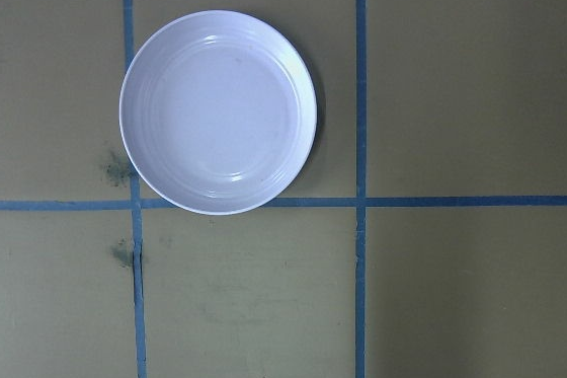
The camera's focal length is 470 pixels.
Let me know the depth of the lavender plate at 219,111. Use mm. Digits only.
487
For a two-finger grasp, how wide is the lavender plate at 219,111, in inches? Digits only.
7.8
